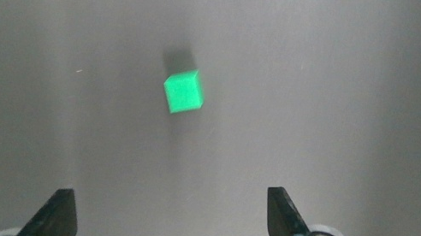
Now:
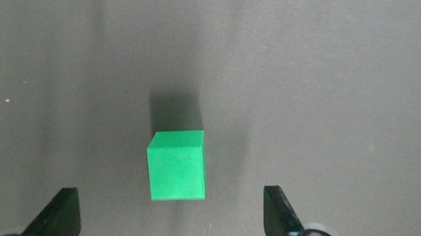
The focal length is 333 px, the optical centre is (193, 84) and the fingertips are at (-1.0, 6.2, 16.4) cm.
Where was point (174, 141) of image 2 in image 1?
[182, 77]
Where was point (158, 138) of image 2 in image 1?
[171, 78]
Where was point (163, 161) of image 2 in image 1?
[176, 89]
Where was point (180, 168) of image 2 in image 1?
[187, 92]
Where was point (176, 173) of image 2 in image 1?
[184, 95]
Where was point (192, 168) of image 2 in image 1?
[195, 91]
